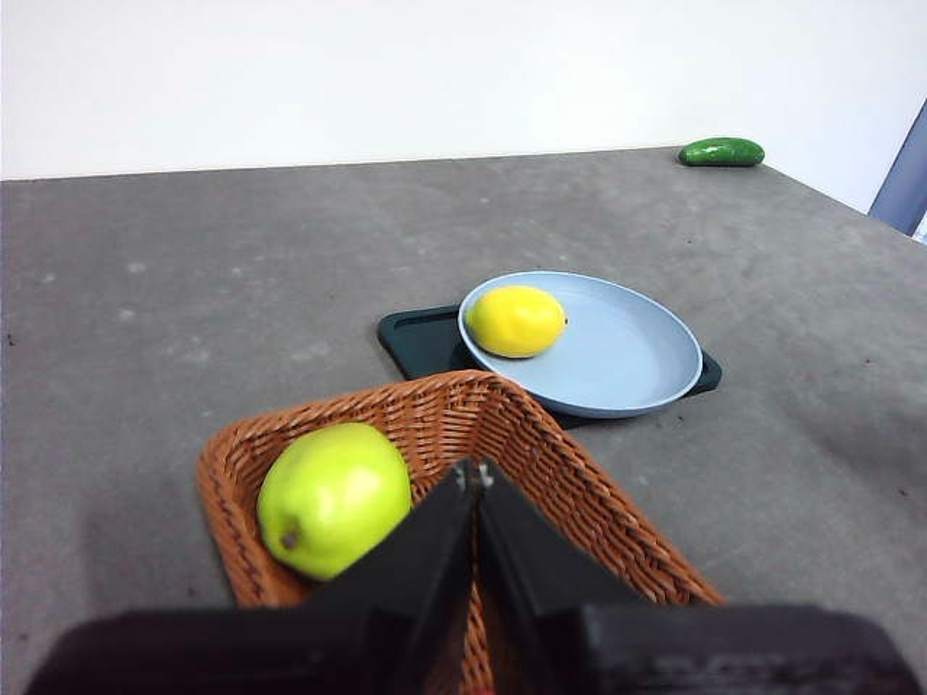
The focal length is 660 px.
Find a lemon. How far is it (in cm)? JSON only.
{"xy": [516, 319], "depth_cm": 50.7}
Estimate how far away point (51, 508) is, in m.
0.367
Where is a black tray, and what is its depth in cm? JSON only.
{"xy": [420, 339], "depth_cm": 54.9}
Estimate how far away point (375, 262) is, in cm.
64.5
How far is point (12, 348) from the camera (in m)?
0.465
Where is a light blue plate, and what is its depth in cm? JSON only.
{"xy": [626, 358], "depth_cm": 57.1}
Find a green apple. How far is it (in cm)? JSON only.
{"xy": [336, 493], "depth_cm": 30.6}
